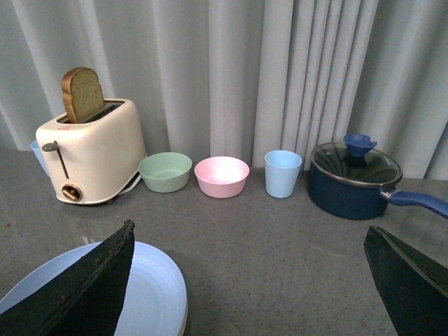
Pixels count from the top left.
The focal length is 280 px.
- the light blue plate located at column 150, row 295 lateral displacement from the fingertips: Left 11 cm.
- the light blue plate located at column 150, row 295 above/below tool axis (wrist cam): Down 26 cm.
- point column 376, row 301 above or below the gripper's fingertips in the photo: Below.
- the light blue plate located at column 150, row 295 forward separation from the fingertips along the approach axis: 16 cm.
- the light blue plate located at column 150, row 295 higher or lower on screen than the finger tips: Lower.
